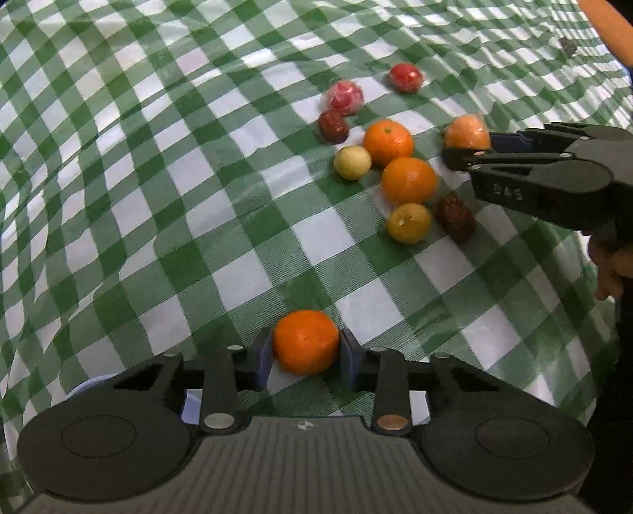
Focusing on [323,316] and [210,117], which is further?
[210,117]

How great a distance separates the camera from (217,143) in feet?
0.741

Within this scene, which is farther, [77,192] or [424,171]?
[77,192]

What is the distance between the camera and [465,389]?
3.05 inches

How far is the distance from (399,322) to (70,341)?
237 millimetres

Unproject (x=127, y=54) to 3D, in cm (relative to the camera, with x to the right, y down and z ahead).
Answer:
(-21.8, -25.4, 23.8)

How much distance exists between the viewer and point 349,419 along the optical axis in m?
0.061

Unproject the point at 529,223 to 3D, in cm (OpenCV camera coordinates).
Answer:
(17.0, -3.0, 17.7)

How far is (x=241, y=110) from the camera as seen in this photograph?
0.778 feet

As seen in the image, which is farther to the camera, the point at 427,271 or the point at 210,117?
the point at 210,117

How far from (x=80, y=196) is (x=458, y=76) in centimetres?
40.9

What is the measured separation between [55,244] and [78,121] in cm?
17.1

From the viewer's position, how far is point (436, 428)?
2.11 inches

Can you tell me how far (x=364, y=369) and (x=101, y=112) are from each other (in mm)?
385

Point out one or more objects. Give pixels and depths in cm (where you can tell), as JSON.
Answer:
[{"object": "bare orange", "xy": [306, 347], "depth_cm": 13.5}, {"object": "blue plate", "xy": [85, 386]}, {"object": "wrapped pink-red fruit", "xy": [345, 97], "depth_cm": 21.2}, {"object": "small orange-yellow fruit", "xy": [408, 223], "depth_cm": 17.2}, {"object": "wrapped orange", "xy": [466, 133], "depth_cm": 18.6}, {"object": "small yellow fruit", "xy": [352, 162], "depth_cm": 19.4}]

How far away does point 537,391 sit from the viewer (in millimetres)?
134

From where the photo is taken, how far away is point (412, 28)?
0.280m

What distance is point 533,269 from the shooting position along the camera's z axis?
0.162m
